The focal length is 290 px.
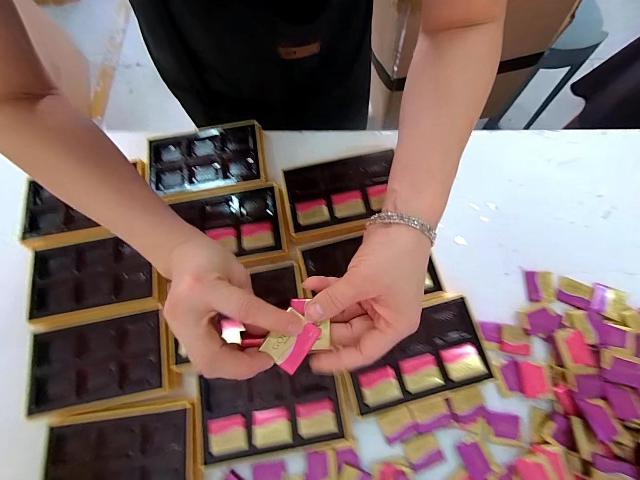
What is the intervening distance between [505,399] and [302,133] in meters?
0.454

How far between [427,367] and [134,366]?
0.344m

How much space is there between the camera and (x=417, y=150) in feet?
0.793

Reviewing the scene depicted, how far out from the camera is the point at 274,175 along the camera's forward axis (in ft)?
1.429

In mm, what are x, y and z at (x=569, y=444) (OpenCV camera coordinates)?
(274, 224, 309)

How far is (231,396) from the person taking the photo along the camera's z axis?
33.1cm

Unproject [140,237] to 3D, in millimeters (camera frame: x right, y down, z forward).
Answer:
(-155, -2, 256)

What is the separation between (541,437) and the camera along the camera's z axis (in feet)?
1.056

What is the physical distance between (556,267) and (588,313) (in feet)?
0.210

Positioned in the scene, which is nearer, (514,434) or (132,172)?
(132,172)

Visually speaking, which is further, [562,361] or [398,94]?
[398,94]

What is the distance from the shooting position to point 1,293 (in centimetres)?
65.5

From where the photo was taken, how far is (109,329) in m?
0.361

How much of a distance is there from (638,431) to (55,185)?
61.9 centimetres

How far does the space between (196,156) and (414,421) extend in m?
0.449

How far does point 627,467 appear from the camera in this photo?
11.23 inches

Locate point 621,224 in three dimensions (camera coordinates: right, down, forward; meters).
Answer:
(0.411, -0.022, 0.385)

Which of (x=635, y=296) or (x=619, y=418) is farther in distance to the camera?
(x=635, y=296)

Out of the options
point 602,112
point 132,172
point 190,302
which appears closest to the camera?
point 190,302

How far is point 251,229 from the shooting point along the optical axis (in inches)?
15.22

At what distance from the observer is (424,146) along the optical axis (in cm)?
23.8

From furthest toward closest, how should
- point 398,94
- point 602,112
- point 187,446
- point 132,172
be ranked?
1. point 602,112
2. point 398,94
3. point 187,446
4. point 132,172

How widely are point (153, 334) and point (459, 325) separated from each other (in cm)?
36.7
